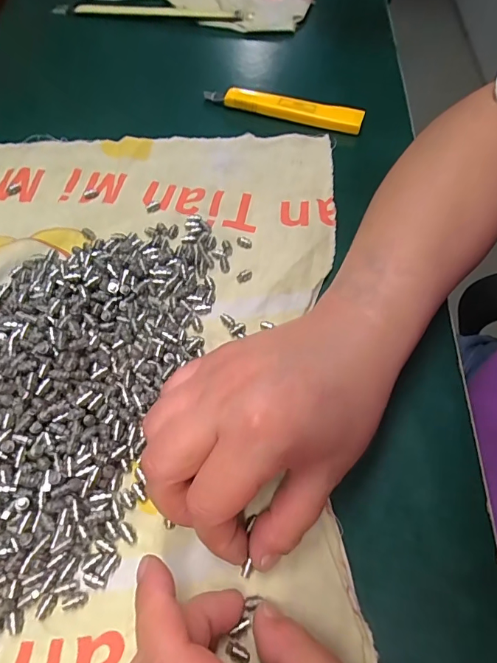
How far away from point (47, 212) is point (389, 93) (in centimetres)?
41.3

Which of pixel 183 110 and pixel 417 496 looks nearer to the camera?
pixel 417 496

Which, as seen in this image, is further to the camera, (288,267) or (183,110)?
(183,110)

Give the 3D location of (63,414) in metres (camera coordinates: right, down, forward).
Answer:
(-0.094, 0.042, 0.223)

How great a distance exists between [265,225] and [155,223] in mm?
77

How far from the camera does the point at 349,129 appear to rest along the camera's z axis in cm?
34.4

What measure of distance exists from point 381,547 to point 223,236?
20.6 centimetres

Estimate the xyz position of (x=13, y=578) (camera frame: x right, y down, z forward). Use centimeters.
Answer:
(-10.6, 11.1, 19.8)

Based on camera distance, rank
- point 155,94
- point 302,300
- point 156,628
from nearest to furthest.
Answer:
point 156,628 < point 302,300 < point 155,94

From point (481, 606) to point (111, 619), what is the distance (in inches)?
6.48

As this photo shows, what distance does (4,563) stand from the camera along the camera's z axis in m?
0.198

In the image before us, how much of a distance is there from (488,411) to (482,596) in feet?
0.301

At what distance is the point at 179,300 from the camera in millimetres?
269

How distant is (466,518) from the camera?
8.28 inches

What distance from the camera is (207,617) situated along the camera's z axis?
174 millimetres

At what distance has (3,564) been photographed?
0.198m

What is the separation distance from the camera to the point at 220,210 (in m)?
0.309

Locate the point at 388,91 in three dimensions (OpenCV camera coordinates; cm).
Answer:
(16.4, -28.0, 50.0)

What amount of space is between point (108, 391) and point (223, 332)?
73 millimetres

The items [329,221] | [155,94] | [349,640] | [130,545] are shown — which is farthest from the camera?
[155,94]

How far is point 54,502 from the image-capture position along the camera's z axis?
0.680 feet

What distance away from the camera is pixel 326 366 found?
183 mm

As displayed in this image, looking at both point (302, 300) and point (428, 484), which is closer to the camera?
point (428, 484)
